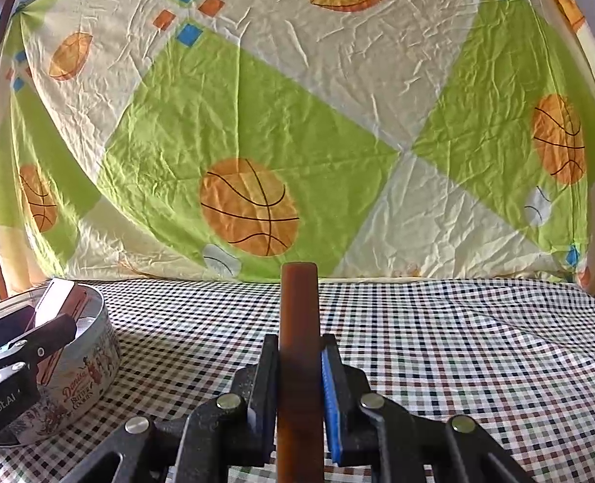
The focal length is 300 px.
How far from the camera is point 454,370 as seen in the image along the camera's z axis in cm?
24.7

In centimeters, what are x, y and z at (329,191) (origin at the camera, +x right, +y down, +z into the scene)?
(4.7, -7.5, 43.8)

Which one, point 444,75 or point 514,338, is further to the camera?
point 444,75

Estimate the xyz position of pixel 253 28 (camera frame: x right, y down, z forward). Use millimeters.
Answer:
(-68, -337, 382)

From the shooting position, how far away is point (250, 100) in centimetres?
41.2

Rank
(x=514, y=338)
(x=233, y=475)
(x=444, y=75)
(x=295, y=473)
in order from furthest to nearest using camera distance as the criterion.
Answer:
1. (x=444, y=75)
2. (x=514, y=338)
3. (x=233, y=475)
4. (x=295, y=473)

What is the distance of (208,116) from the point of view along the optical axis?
0.423 metres

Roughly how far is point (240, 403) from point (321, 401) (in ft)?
0.106

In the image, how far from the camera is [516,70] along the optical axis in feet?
1.117

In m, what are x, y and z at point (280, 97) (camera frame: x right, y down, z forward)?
(-0.024, -0.214, 0.408)

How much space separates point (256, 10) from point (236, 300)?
1.534 feet

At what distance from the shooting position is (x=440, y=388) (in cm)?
22.5

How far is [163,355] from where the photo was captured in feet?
0.969

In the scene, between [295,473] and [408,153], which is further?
[408,153]

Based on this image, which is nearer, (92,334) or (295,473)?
(295,473)

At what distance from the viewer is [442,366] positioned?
25.6 centimetres

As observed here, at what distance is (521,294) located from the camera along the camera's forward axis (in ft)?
1.165

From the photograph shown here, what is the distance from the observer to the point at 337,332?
0.343 meters

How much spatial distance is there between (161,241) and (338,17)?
0.483m

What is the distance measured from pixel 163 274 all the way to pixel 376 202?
40.4 centimetres

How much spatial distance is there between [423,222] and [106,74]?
0.619m

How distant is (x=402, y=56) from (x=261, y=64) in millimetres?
212

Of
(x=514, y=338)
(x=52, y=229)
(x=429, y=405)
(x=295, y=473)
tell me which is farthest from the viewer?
(x=52, y=229)
